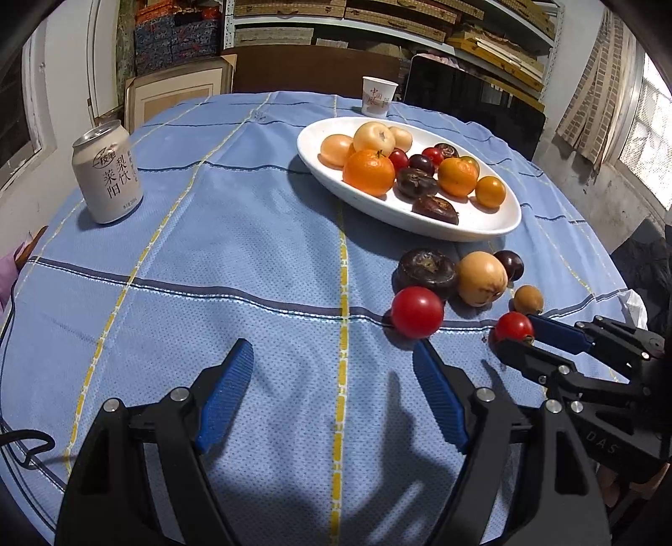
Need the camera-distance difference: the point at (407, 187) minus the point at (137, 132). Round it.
Estimated -9 centimeters.
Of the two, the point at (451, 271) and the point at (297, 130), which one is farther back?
That's the point at (297, 130).
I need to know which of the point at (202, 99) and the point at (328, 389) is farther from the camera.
Looks like the point at (202, 99).
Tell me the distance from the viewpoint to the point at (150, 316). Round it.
About 13 centimeters.
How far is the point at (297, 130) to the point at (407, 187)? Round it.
roughly 22 centimeters
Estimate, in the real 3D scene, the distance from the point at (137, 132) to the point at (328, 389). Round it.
Looks like 51 centimeters.
